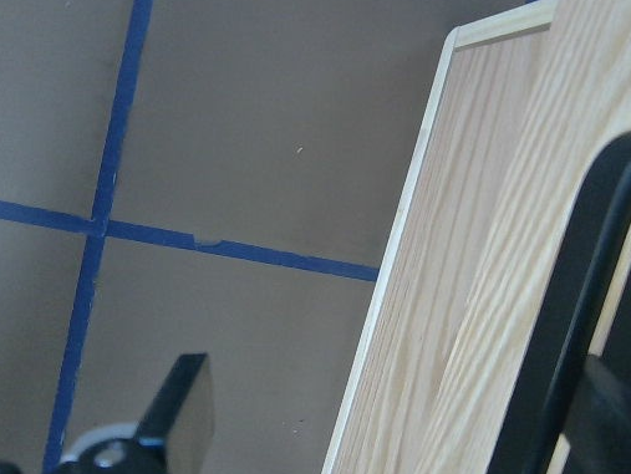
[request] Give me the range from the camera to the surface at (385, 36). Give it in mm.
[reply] Its depth is about 363 millimetres.
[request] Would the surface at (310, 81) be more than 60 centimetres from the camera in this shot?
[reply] No
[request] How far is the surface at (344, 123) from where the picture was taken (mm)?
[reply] Close to 368 millimetres.
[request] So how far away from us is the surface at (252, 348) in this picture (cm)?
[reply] Depth: 38.2 centimetres.
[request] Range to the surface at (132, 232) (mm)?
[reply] Estimated at 349 millimetres.
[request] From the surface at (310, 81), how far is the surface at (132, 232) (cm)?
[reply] Just about 14.0 centimetres.
